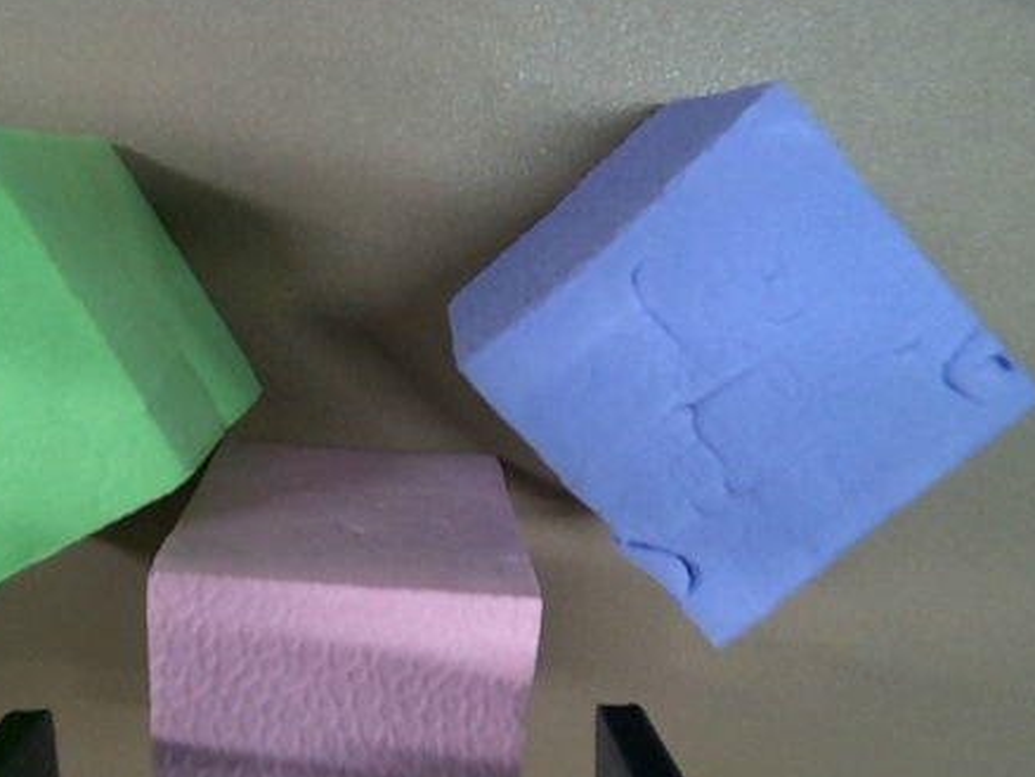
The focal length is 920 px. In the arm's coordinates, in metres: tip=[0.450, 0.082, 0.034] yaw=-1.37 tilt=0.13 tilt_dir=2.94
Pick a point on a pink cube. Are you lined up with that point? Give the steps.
Pink cube: pixel (341, 645)
Spot straight below the gripper: (327, 718)
Gap right in the image ~ 0.005 m
Gap up in the image ~ 0.026 m
Image right, in the arm's axes = (cos(yaw), sin(yaw)) = (cos(-1.37), sin(-1.37)) = (0.199, -0.980)
Image up, in the arm's axes = (-sin(yaw), cos(yaw)) = (0.980, 0.199)
Move = gap right * image right + gap up * image up = 0.005 * (0.199, -0.980) + 0.026 * (0.980, 0.199) = (0.026, 0.000) m
New position = tip + move = (0.450, 0.082) + (0.026, 0.000) = (0.476, 0.082) m
Length of the move = sqrt(0.026**2 + 0.000**2) = 0.026 m
Lined up (within 0.02 m)? 0.026 >= 0.02, so no
